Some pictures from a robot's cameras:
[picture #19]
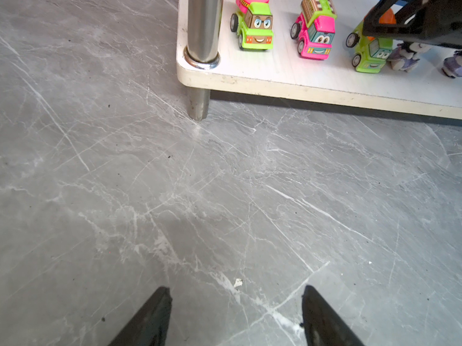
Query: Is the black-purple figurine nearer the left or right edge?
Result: right
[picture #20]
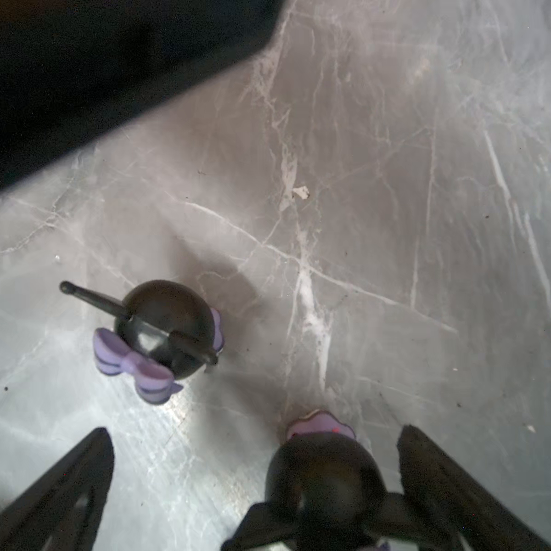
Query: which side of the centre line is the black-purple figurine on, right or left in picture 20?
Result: left
